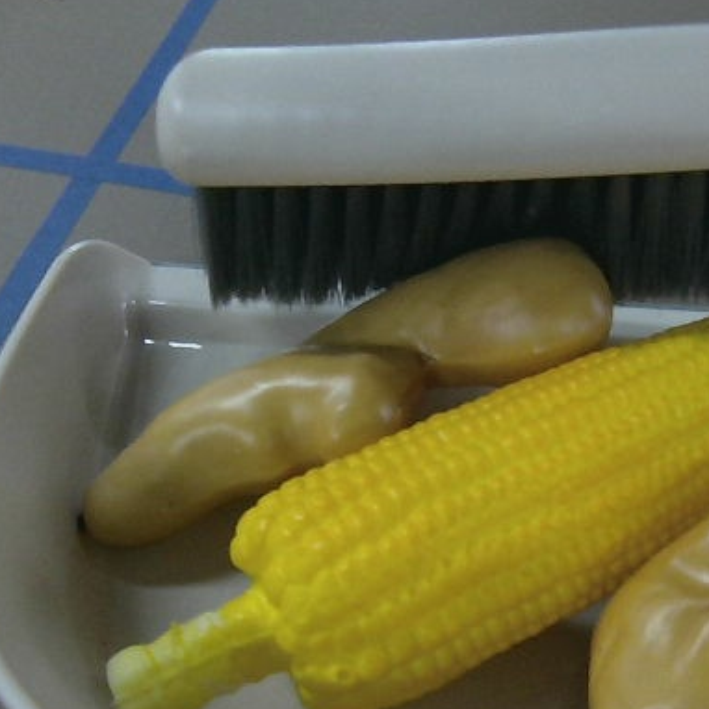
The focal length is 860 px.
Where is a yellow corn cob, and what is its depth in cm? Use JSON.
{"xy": [440, 544], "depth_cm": 16.0}
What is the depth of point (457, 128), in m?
0.16
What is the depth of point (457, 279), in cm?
20.2
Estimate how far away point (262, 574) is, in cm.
16.2
